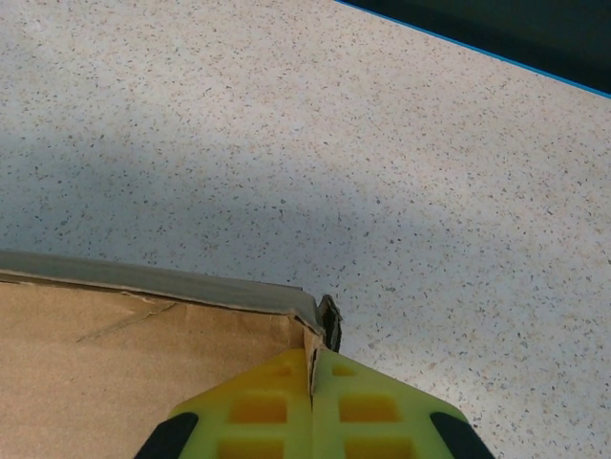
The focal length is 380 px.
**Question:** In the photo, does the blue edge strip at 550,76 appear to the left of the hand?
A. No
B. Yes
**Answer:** A

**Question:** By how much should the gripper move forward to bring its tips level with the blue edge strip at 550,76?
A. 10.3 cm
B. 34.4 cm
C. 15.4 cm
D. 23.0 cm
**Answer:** B

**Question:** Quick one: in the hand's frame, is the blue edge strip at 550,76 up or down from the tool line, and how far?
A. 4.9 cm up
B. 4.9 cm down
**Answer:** A

